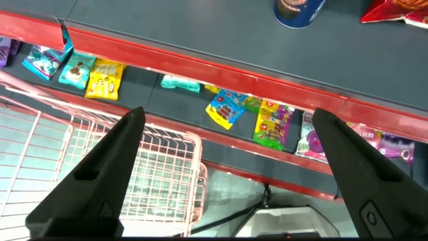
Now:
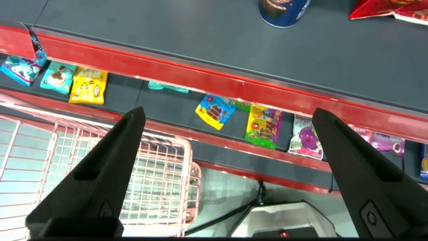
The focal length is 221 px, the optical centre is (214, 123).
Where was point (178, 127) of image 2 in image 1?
[187, 125]
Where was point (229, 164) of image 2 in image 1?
[235, 165]
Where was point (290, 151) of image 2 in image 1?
[297, 153]
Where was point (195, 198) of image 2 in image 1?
[200, 198]
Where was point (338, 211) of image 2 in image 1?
[343, 218]
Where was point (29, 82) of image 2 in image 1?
[48, 76]
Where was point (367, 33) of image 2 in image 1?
[377, 36]
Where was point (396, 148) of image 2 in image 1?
[405, 155]
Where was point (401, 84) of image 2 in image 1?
[410, 86]
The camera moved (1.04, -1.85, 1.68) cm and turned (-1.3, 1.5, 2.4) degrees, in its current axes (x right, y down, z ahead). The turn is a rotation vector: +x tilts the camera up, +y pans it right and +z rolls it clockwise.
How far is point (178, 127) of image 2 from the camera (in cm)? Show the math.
Same point in image 1: (187, 125)
Lens distortion: small
With the camera's turn undone = (187, 125) rotated by (1.3, -1.5, -2.4) degrees = (181, 121)
Parallax in y = 121 - 127 = -6 px, too small to triangulate
Depth ~ 69.7 cm
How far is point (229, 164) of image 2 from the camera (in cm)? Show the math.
Same point in image 1: (235, 165)
Lens distortion: small
With the camera's turn undone = (235, 165) rotated by (1.3, -1.5, -2.4) degrees = (231, 159)
Parallax in y = 159 - 164 = -5 px, too small to triangulate
Depth ~ 101.1 cm
